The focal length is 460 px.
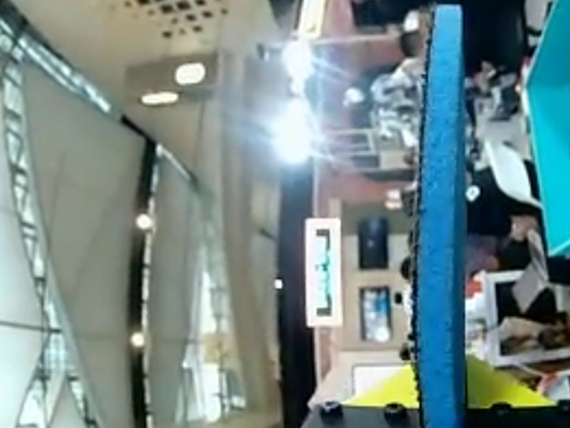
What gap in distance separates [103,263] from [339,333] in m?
3.656

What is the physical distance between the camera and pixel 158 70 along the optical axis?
6.435 metres

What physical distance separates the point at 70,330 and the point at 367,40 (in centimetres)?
543.4

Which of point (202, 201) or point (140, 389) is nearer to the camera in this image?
point (140, 389)

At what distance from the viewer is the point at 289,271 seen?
7.343 metres

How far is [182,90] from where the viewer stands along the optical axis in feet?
21.692

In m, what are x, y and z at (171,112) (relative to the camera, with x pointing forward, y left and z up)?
(6.705, 1.778, 1.449)

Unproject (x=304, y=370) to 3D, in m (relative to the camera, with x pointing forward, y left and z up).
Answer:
(7.295, -0.204, -2.533)

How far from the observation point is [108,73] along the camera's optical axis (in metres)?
6.008

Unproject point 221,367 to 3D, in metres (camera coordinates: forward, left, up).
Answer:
(7.053, 1.131, -2.389)

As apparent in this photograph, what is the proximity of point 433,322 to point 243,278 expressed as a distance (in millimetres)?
7459

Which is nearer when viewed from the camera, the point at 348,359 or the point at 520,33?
the point at 520,33

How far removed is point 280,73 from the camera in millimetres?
6697

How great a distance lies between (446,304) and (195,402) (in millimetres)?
7194

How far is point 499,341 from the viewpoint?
229.8 cm

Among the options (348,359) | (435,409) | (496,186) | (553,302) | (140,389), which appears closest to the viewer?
(435,409)

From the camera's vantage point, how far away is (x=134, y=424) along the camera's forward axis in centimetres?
558.7

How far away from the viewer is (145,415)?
5796 mm

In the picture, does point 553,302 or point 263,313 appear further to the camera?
point 263,313

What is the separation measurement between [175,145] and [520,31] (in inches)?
218.13

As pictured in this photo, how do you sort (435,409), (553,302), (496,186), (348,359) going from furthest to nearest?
(348,359), (553,302), (496,186), (435,409)

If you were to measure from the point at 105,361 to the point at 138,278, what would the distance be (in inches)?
49.19

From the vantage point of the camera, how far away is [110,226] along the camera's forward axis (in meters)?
6.019
